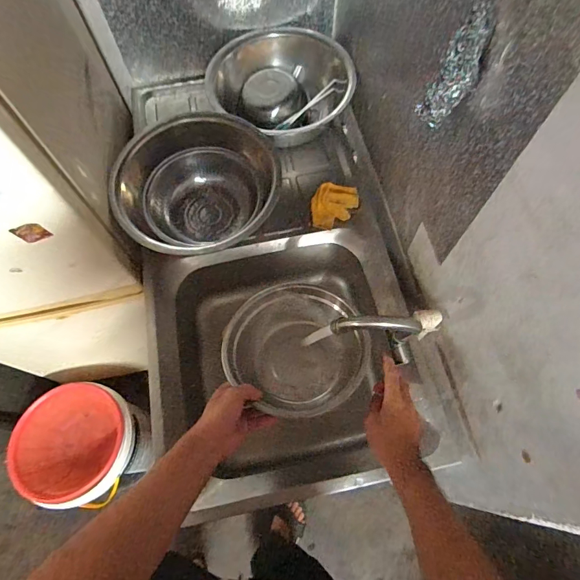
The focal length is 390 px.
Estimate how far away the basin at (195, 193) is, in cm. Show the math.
Endpoints: (108, 184), (281, 184)
Actual span ~ 36.7 cm
Span in pixels = 281 - 108 = 173 px
Distance = focal length * actual span / span in pixels = 390 * 36.7 / 173 = 82.7 cm
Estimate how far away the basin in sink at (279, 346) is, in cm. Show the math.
Endpoints: (220, 350), (371, 350)
Actual span ~ 25.2 cm
Span in pixels = 371 - 220 = 151 px
Distance = focal length * actual span / span in pixels = 390 * 25.2 / 151 = 65.1 cm
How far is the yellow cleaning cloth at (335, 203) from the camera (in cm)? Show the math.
Endpoints: (310, 206), (359, 206)
Actual span ~ 10.5 cm
Span in pixels = 359 - 310 = 49 px
Distance = focal length * actual span / span in pixels = 390 * 10.5 / 49 = 83.6 cm
